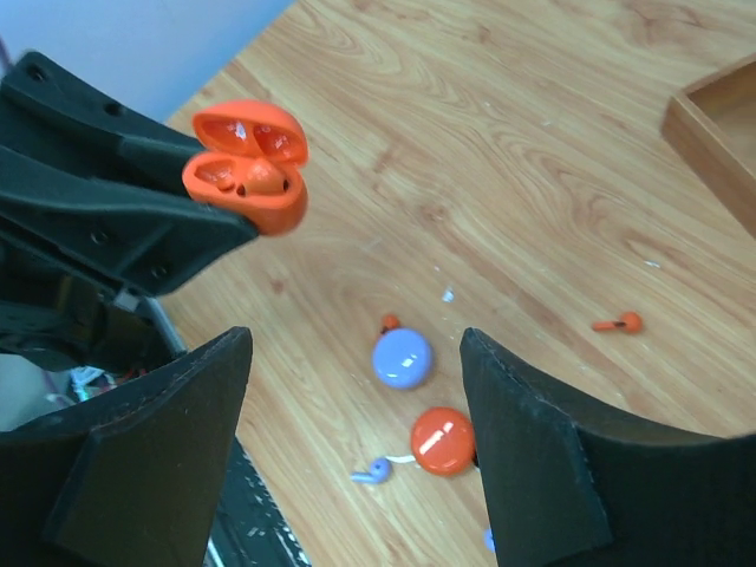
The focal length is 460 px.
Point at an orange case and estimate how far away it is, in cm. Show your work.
Pixel: (248, 176)
Edges: (240, 213), (261, 101)
Span in the image = sqrt((261 - 240)^2 + (213 - 101)^2) = 114 px
Actual span ≈ 4.2 cm
Depth = focal length * actual span / span in the image = 460 * 4.2 / 114 = 16.9 cm
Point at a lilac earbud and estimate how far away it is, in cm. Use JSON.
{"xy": [379, 473], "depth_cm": 35.4}
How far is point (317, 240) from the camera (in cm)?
47.0
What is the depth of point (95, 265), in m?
0.21
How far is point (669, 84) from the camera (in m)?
0.41
